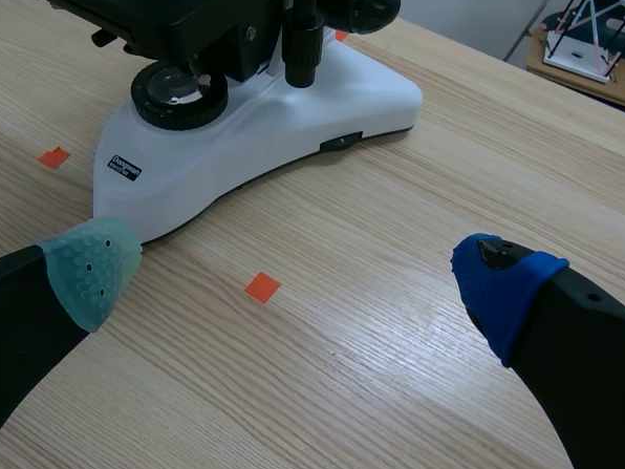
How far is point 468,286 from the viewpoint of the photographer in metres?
0.11

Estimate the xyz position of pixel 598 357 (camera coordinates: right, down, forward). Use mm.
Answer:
(50, 22, 69)

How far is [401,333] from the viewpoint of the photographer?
11.71 inches

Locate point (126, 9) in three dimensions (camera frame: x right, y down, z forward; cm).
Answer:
(-7.7, -9.3, 17.1)

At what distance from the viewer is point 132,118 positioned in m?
0.29

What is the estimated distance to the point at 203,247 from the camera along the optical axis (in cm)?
32.1

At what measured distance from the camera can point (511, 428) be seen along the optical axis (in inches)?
10.55

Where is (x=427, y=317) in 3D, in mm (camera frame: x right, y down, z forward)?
(86, 62, 305)

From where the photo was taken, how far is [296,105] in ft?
1.07

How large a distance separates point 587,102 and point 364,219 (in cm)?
32.5

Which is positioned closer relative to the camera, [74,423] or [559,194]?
[74,423]

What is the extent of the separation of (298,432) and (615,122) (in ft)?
1.53

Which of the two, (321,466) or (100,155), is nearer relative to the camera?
(321,466)

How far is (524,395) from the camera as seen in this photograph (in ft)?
0.92

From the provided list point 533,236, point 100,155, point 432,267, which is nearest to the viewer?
point 100,155

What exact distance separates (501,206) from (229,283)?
9.81 inches

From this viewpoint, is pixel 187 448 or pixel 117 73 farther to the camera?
pixel 117 73

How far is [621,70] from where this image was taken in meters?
1.00

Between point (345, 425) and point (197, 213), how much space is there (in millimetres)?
185

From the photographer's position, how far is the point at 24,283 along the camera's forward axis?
0.275 ft

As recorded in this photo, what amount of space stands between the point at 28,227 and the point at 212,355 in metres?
0.18

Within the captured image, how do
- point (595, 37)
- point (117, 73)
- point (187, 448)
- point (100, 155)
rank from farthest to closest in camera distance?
point (595, 37)
point (117, 73)
point (100, 155)
point (187, 448)

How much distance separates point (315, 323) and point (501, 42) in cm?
146.0
